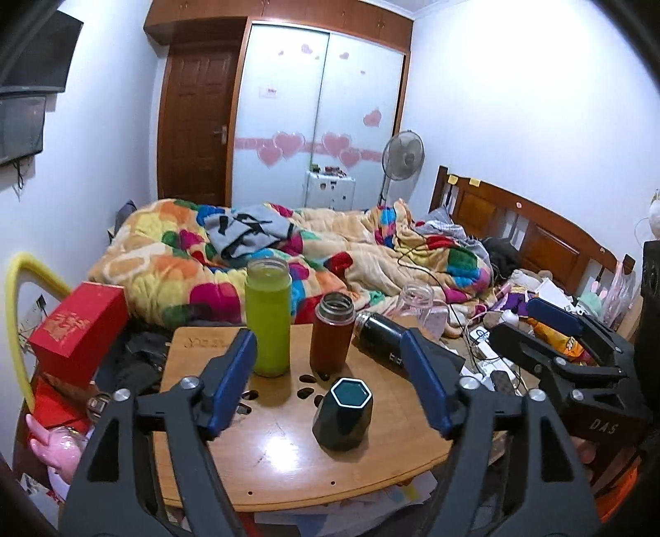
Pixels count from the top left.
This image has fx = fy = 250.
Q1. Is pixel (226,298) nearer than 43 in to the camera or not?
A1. yes

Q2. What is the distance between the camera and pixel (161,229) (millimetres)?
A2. 873 mm

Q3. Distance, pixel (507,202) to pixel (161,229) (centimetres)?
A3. 175.1 cm

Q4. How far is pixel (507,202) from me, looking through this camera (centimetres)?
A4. 116.0 cm

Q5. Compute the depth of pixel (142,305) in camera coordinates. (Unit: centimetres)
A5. 51.2 cm

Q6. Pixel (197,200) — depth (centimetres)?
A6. 253.2 cm

